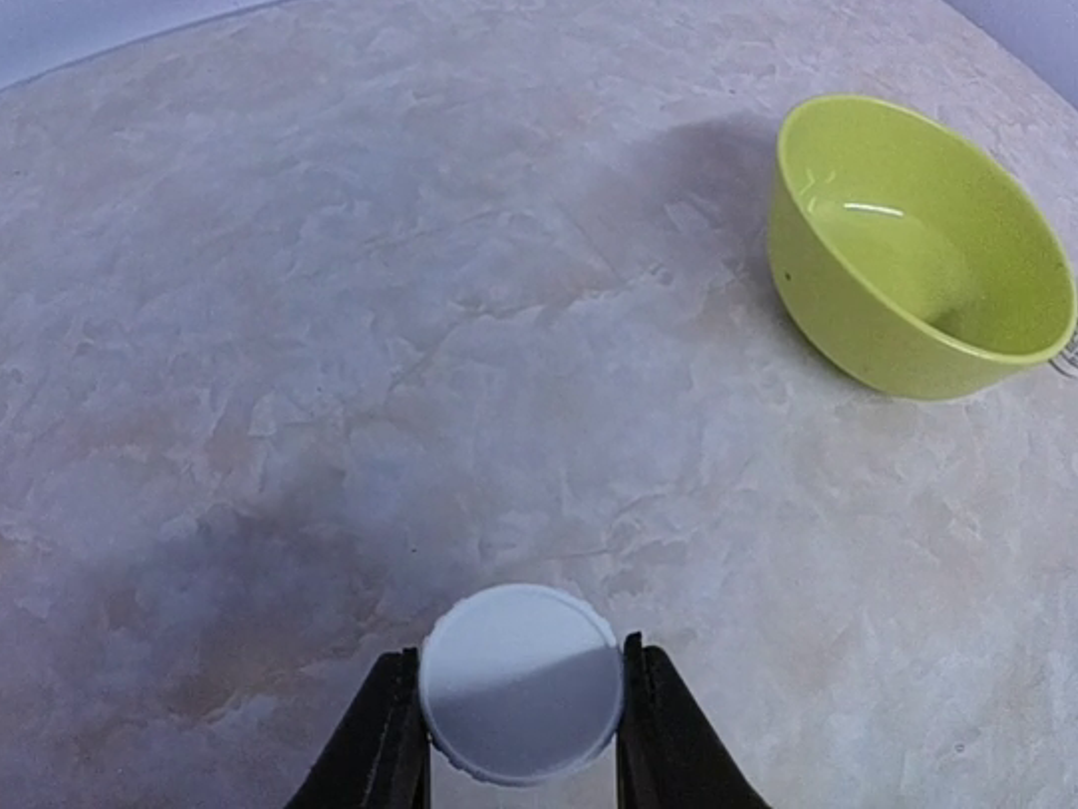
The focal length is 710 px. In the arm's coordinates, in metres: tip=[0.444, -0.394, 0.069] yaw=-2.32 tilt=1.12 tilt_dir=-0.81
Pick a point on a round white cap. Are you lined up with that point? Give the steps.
Round white cap: at (523, 664)
Going straight down, the gripper lands at: (519, 680)
Error right in the picture ≈ -0.001 m
Error up in the picture ≈ 0.001 m
Picture right, in the arm's axes = (cos(yaw), sin(yaw)) = (cos(-2.32), sin(-2.32)) = (-0.681, -0.732)
Picture up, in the arm's axes = (-sin(yaw), cos(yaw)) = (0.732, -0.681)
Move = error right · picture right + error up · picture up = -0.001 · (-0.681, -0.732) + 0.001 · (0.732, -0.681) = (0.001, 0.000) m
Target = tip + move = (0.444, -0.394) + (0.001, 0.000) = (0.445, -0.394) m
Length of the move = √(0.001² + 0.000²) = 0.001 m
Lined up (within 0.02 m)? 0.001 < 0.02, so yes
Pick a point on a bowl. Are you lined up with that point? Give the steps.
Bowl: at (921, 271)
Going straight down, the gripper lands at: (519, 680)
Error right in the picture ≈ 0.156 m
Error up in the picture ≈ 0.137 m
Picture right, in the arm's axes = (cos(yaw), sin(yaw)) = (cos(-2.32), sin(-2.32)) = (-0.681, -0.732)
Picture up, in the arm's axes = (-sin(yaw), cos(yaw)) = (0.732, -0.681)
Move = error right · picture right + error up · picture up = 0.156 · (-0.681, -0.732) + 0.137 · (0.732, -0.681) = (-0.006, -0.207) m
Target = tip + move = (0.444, -0.394) + (-0.006, -0.207) = (0.438, -0.601) m
Length of the move = √((-0.006)² + (-0.207)²) = 0.207 m
Lined up (within 0.02 m)? 0.207 ≥ 0.02, so no
